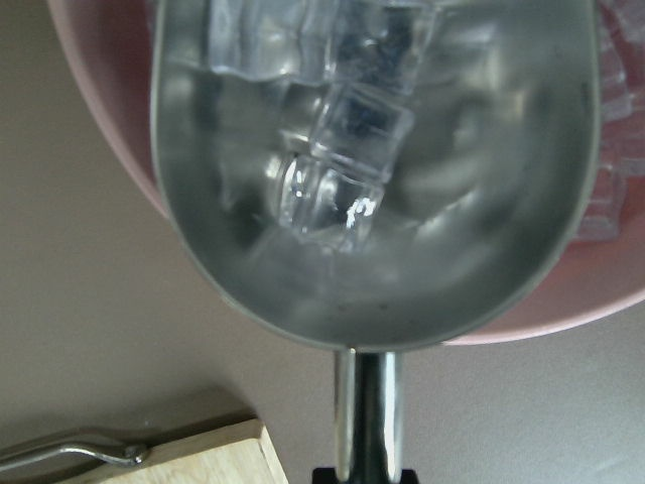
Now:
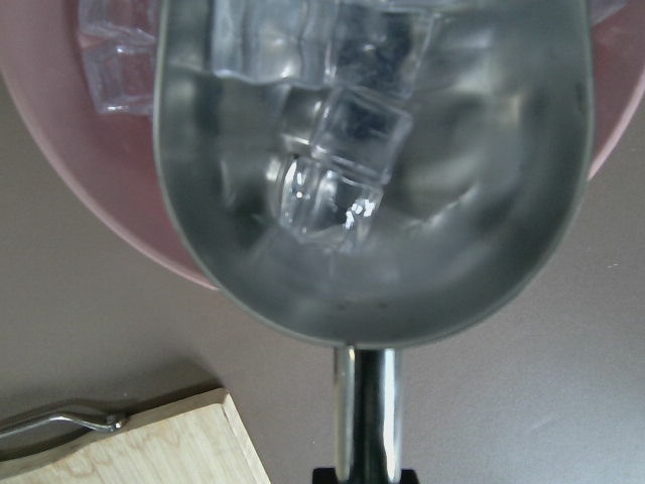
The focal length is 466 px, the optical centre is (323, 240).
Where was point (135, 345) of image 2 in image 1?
[160, 368]
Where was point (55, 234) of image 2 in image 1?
[76, 240]
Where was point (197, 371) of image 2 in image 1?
[228, 399]
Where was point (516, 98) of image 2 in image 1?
moved
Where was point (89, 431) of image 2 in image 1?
[103, 463]
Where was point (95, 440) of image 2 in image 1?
[112, 475]
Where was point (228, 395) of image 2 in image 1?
[264, 428]
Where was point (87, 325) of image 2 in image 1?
[106, 344]
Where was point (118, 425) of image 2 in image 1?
[138, 458]
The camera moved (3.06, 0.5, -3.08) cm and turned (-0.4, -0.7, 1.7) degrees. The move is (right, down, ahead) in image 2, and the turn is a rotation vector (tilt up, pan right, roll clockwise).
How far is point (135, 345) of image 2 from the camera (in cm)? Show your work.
In image 1: (160, 368)
Lens distortion: small
With the camera's turn undone = (160, 368) rotated by (0.4, 0.7, -1.7) degrees = (170, 369)
Disparity in x = 170 - 135 = 35 px
Pixels from centre = 170 - 323 = -153 px
Depth = (focal length * move right - pixels from centre * move ahead) / disparity = (466 * 3.06 - (-153) * (-3.08)) / 35 = (1425.96 - 471.24) / 35 = 954.72 / 35 = 27.3 cm
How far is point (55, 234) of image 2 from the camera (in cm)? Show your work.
In image 1: (76, 240)
Lens distortion: small
With the camera's turn undone = (76, 240) rotated by (0.4, 0.7, -1.7) degrees = (83, 244)
Disparity in x = 83 - 55 = 28 px
Pixels from centre = 83 - 323 = -240 px
Depth = (focal length * move right - pixels from centre * move ahead) / disparity = (466 * 3.06 - (-240) * (-3.08)) / 28 = (1425.96 - 739.2) / 28 = 686.76 / 28 = 24.5 cm
